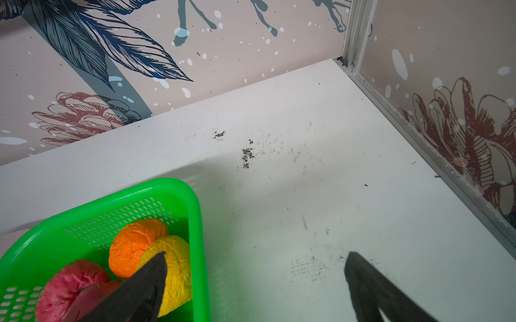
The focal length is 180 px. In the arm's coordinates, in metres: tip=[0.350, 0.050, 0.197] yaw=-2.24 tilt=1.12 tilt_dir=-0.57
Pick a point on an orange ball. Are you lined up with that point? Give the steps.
Orange ball: at (140, 233)
Spot straight below the gripper: (285, 287)
Error right in the picture ≈ -0.179 m
Error up in the picture ≈ 0.052 m
Picture right, in the arm's axes = (cos(yaw), sin(yaw)) = (cos(-2.24), sin(-2.24)) = (-0.620, -0.784)
Picture up, in the arm's axes = (-sin(yaw), cos(yaw)) = (0.784, -0.620)
Move = error right × picture right + error up × picture up = -0.179 × (-0.620, -0.784) + 0.052 × (0.784, -0.620) = (0.152, 0.108) m
Goal = tip + move = (0.350, 0.050) + (0.152, 0.108) = (0.502, 0.158) m
Length of the move = √(0.152² + 0.108²) = 0.186 m
Lined up (within 0.02 m)? 0.186 ≥ 0.02, so no
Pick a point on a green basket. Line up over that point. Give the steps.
Green basket: at (76, 235)
Spot straight below the gripper: (285, 287)
Error right in the picture ≈ -0.290 m
Error up in the picture ≈ 0.055 m
Picture right, in the arm's axes = (cos(yaw), sin(yaw)) = (cos(-2.24), sin(-2.24)) = (-0.620, -0.784)
Picture up, in the arm's axes = (-sin(yaw), cos(yaw)) = (0.784, -0.620)
Move = error right × picture right + error up × picture up = -0.290 × (-0.620, -0.784) + 0.055 × (0.784, -0.620) = (0.223, 0.193) m
Goal = tip + move = (0.350, 0.050) + (0.223, 0.193) = (0.573, 0.243) m
Length of the move = √(0.223² + 0.193²) = 0.295 m
Lined up to begin with (within 0.02 m)? 0.295 ≥ 0.02, so no
